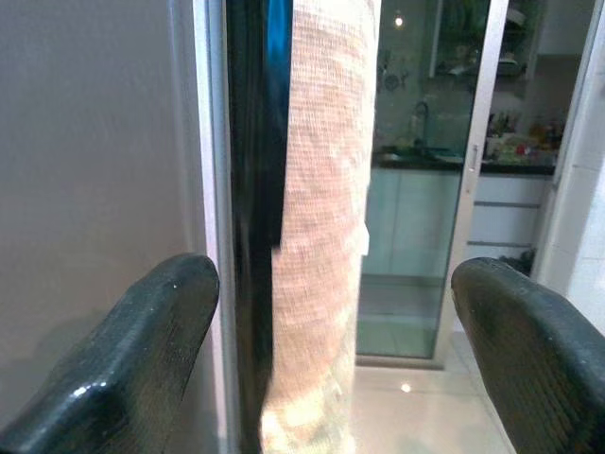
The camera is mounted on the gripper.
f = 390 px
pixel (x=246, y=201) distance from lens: 12.0 cm
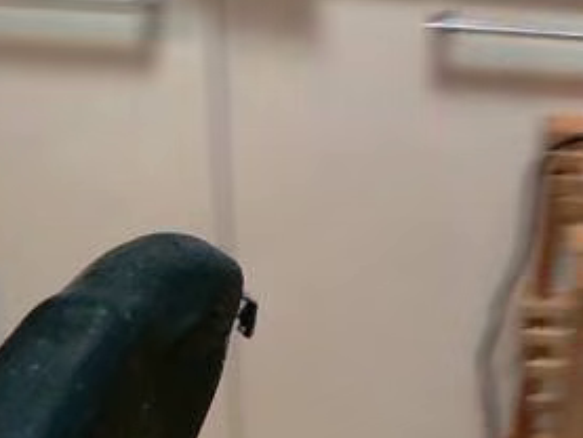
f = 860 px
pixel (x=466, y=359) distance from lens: 86.9 cm
